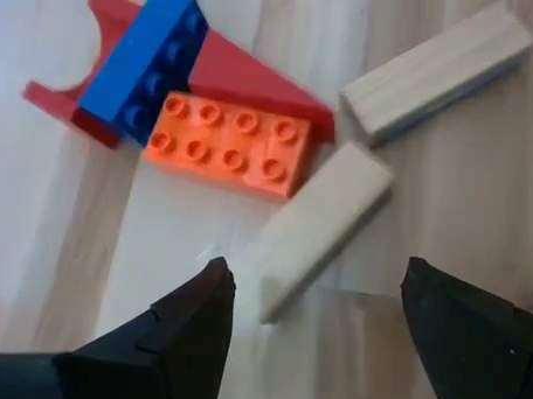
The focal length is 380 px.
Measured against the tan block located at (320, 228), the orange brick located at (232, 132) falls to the left in the image.
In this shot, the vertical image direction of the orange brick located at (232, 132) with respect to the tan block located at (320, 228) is up.
